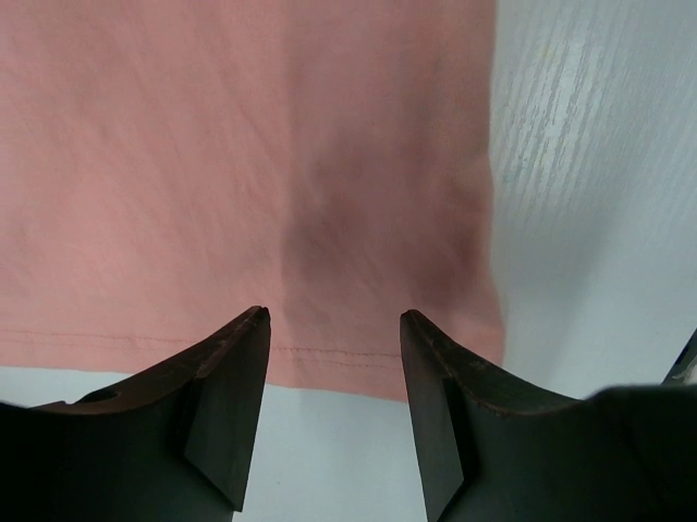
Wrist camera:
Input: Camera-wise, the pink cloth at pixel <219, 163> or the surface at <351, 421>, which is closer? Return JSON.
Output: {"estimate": "pink cloth at pixel <219, 163>"}
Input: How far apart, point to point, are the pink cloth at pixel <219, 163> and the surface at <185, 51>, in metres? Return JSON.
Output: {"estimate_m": 0.035}
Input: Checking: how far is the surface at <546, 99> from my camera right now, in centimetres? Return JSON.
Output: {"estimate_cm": 11.7}
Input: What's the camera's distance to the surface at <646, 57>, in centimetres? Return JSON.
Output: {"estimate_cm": 10.8}
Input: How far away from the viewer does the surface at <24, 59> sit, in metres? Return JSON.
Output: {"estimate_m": 0.135}
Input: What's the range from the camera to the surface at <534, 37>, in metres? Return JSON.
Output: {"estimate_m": 0.110}
